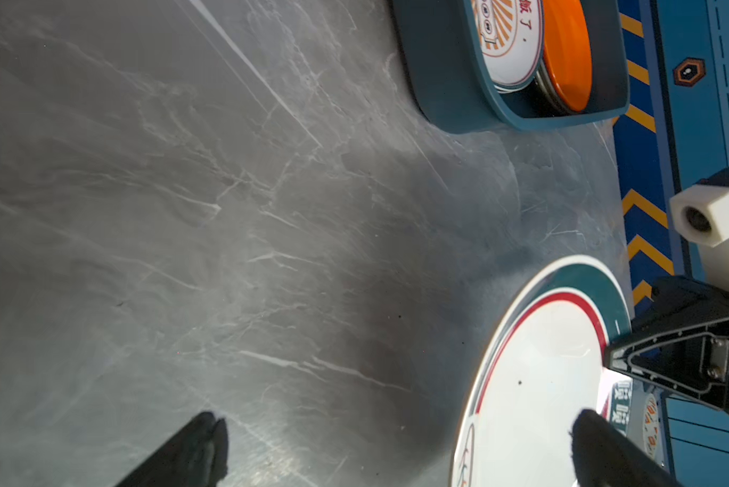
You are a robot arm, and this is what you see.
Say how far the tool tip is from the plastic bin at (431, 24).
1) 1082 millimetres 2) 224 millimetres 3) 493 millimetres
2)
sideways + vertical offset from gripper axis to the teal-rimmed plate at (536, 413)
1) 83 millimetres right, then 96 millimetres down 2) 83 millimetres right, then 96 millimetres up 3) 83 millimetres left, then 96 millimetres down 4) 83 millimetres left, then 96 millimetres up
1)
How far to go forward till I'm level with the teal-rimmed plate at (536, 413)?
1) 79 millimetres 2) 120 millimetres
1)
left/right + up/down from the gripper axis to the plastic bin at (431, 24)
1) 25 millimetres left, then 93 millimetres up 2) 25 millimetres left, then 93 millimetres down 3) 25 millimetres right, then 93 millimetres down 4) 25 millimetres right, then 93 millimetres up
4)
